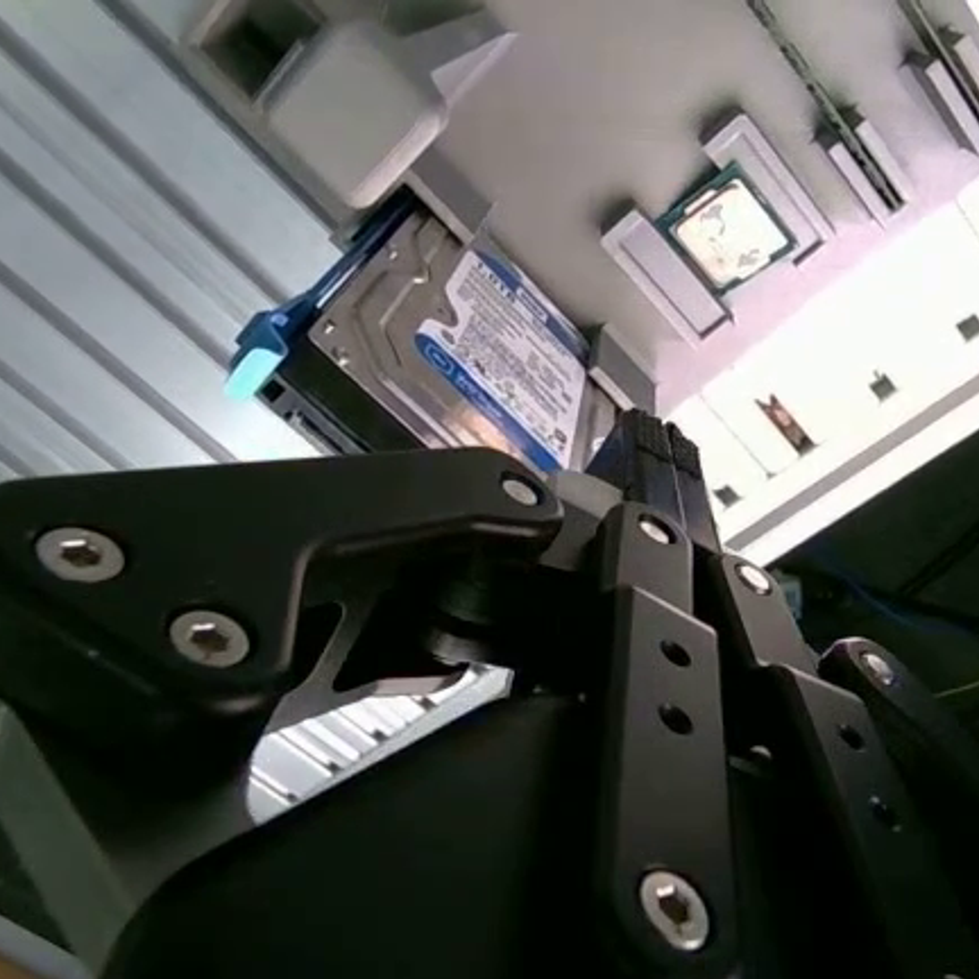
sensor-to-small processor chip distance:
13 inches
